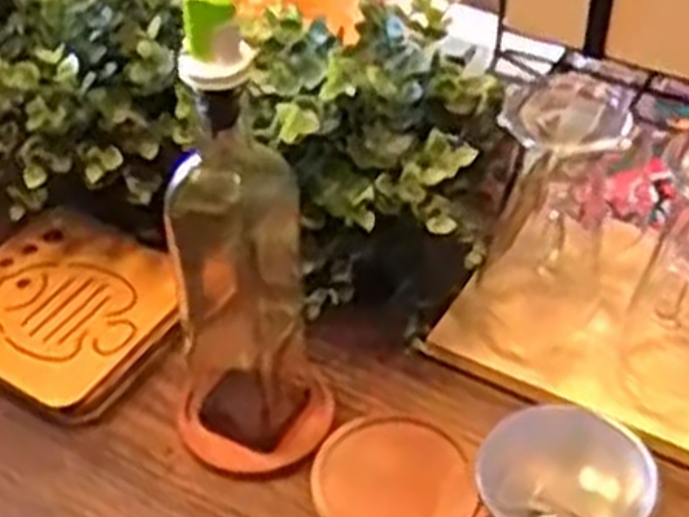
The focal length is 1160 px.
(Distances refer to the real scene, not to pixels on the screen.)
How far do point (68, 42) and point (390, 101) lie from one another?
0.21 m

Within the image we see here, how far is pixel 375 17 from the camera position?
0.71m

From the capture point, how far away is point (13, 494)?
2.291 ft

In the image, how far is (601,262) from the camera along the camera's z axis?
0.77m

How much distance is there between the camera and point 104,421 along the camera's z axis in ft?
2.42

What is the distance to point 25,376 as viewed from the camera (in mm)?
742

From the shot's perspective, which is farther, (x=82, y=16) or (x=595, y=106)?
(x=82, y=16)

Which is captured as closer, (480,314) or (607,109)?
(607,109)

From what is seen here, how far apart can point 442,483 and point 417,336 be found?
0.347 feet

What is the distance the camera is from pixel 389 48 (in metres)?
0.71

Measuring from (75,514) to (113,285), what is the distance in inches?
6.56

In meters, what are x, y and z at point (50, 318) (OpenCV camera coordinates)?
(-0.198, 0.040, 0.773)

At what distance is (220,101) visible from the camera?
1.863 feet

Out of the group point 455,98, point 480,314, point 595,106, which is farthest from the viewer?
point 480,314

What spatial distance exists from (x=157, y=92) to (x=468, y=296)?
0.817 feet

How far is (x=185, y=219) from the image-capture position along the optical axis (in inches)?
24.79

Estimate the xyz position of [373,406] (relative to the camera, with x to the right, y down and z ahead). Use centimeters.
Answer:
(1.9, 9.5, 75.1)

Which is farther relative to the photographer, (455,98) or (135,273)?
(135,273)

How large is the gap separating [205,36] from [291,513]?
11.56 inches

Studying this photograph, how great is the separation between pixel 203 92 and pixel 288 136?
11.2 cm

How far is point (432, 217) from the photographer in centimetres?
65.3

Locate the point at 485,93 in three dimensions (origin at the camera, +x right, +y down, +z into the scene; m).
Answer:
(0.085, -0.100, 0.713)

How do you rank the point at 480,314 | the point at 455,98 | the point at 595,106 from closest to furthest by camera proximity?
the point at 595,106
the point at 455,98
the point at 480,314
